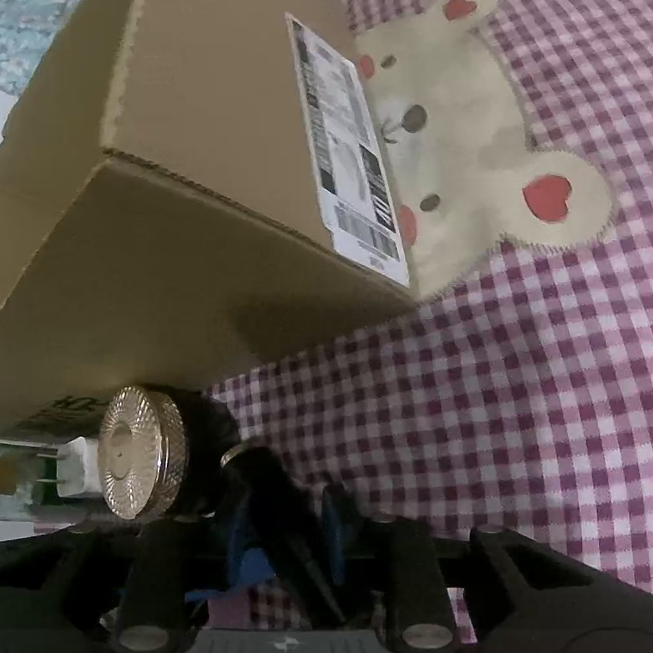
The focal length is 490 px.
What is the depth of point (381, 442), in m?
0.15
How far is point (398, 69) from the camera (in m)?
0.17
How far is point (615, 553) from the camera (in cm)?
9.6
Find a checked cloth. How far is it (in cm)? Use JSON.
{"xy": [647, 393], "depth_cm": 9.7}
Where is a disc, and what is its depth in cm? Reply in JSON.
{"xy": [141, 452], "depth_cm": 17.7}
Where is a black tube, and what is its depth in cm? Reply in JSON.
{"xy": [283, 523], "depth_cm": 13.5}
